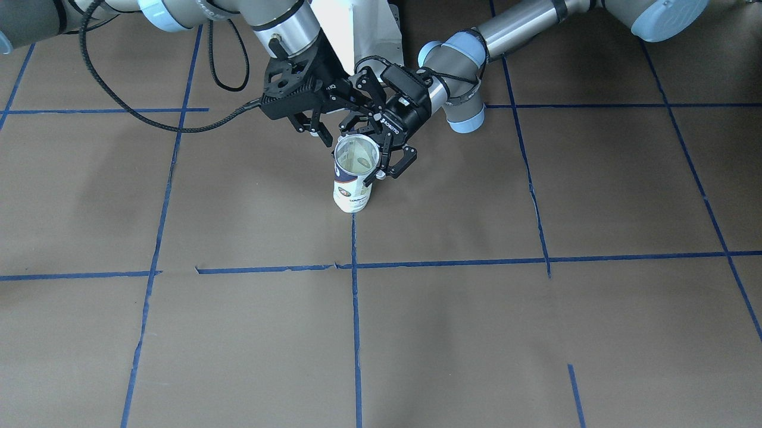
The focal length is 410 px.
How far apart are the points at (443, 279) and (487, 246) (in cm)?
12.2
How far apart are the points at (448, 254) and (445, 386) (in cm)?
25.5
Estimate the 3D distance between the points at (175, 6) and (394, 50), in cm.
67.5
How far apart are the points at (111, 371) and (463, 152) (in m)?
0.83
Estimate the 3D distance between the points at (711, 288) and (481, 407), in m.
0.55
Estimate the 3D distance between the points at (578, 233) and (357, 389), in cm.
56.2
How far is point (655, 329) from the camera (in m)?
0.81
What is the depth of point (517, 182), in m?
0.93
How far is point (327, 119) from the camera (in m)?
0.98
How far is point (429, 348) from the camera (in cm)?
77.7
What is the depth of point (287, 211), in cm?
88.0
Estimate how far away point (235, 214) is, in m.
0.87
